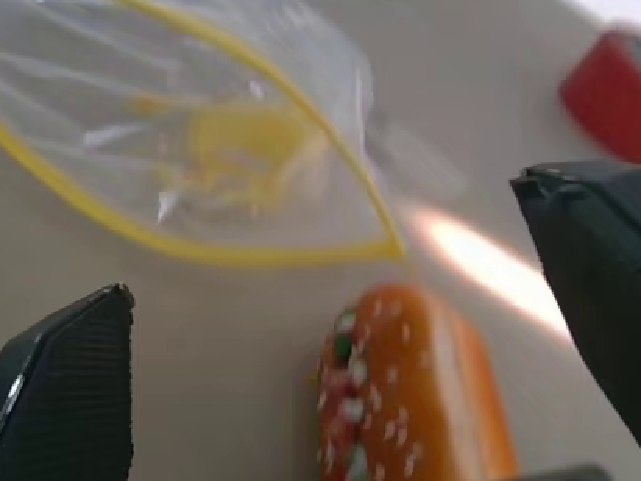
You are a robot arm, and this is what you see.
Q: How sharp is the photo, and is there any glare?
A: The photo is rather blurry, and there is a bright streak of light on the surface.
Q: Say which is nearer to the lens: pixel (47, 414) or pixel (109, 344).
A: Pixel (47, 414).
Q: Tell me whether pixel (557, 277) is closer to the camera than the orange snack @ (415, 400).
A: Yes.
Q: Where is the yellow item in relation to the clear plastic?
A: The yellow item is in or behind the clear plastic with the yellow edge.
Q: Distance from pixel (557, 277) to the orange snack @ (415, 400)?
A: 8.1 centimeters.
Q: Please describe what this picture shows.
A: Two dark gripper fingers frame a pale surface holding what looks like a filled bun with white specks, a clear plastic item with a yellow edge, and something red in the corner.
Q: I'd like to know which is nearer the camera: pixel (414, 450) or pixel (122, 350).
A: Pixel (122, 350).
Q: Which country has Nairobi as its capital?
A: Kenya
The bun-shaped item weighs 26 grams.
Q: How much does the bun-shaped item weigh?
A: 26 grams
